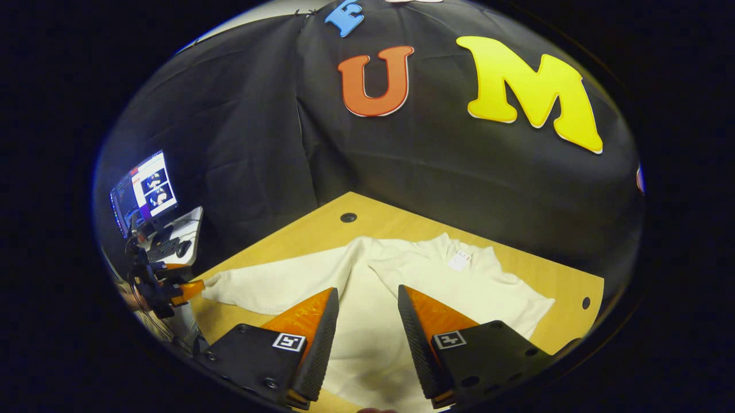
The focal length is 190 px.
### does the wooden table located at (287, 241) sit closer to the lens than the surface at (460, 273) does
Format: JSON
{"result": false}

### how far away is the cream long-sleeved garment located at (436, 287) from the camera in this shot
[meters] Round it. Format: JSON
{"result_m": 0.33}

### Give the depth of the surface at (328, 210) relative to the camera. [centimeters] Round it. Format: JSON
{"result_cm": 66}

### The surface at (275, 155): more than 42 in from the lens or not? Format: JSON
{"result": false}

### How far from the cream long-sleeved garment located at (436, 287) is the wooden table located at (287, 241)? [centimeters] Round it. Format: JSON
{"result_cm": 44}

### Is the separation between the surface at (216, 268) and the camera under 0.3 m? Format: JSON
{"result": false}

